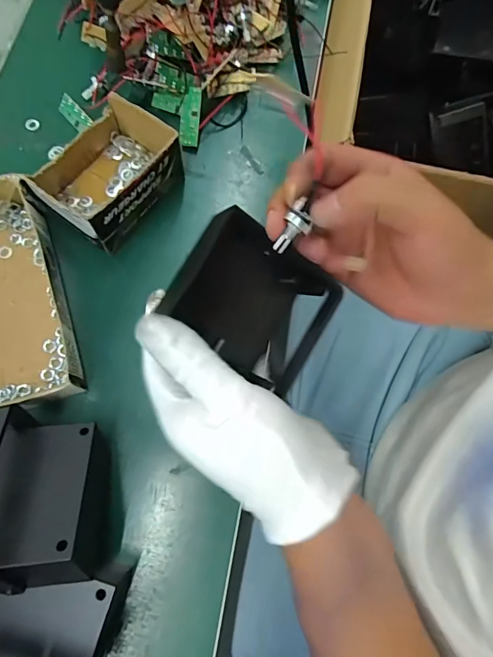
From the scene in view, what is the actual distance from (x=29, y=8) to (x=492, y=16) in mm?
459

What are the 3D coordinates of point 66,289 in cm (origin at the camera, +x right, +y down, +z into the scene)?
(-14.2, -3.1, 32.2)

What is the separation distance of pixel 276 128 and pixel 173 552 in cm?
36.8

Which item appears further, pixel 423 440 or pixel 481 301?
pixel 423 440

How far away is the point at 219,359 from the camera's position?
0.692 ft

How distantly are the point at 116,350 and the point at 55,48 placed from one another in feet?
1.013

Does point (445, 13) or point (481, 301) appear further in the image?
point (445, 13)

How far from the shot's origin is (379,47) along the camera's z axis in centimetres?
42.4

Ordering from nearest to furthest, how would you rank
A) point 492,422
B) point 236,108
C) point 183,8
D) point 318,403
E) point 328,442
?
point 328,442, point 492,422, point 183,8, point 236,108, point 318,403

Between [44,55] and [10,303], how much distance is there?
25.3cm

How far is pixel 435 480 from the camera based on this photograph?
0.976 ft

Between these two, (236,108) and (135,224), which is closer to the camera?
(135,224)

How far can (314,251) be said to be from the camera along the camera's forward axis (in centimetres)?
23.1

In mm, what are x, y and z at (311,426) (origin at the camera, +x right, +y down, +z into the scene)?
(39, 58, 241)

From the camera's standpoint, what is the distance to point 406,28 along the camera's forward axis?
0.418m

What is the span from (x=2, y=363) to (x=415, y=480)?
12.84 inches

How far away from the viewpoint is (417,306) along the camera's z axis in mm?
254

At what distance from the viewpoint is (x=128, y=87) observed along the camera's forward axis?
1.225ft

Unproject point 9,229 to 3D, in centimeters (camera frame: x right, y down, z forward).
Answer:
(-19.9, -8.3, 34.2)

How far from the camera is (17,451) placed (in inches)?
10.41

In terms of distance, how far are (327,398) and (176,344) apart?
28.2 cm

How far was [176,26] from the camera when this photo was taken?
0.348 m

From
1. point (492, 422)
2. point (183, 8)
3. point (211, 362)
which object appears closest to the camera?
point (211, 362)
